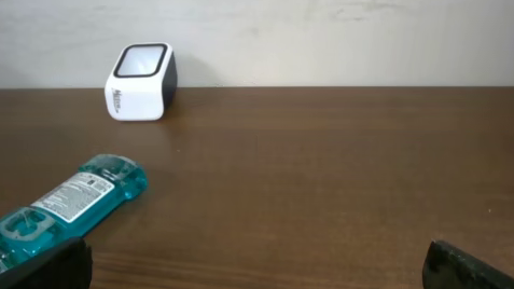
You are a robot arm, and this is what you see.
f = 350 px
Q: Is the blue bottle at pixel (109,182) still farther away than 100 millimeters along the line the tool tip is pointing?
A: Yes.
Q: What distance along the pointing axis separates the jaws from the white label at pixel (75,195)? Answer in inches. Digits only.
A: 8.1
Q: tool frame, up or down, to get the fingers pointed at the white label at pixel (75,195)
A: down
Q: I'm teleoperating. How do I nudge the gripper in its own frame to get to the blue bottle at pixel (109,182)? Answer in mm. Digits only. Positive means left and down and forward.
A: +150, +126, +228
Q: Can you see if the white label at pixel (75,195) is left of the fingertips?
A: Yes.
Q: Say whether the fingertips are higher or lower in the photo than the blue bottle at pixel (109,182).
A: Lower.
